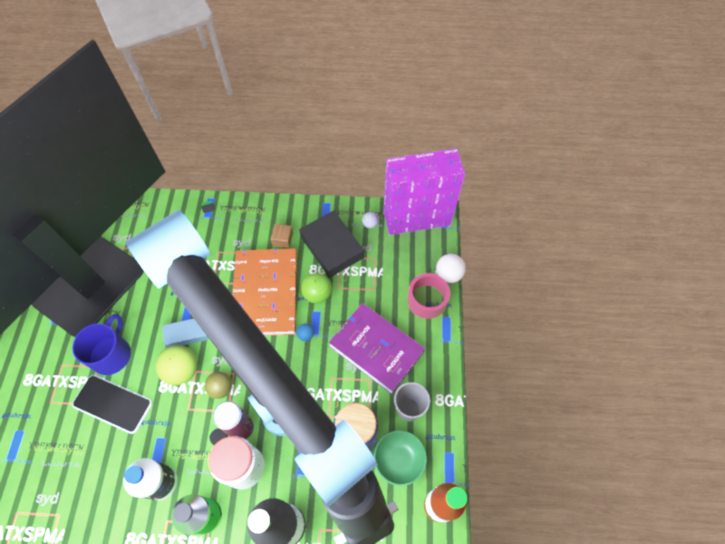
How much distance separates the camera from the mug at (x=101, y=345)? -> 1197 mm
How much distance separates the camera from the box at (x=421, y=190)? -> 1176 mm
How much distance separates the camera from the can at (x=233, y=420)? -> 997 mm
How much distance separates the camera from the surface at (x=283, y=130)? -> 2674 mm
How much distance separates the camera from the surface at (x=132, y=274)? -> 1269 mm
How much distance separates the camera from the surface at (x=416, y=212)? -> 1253 mm
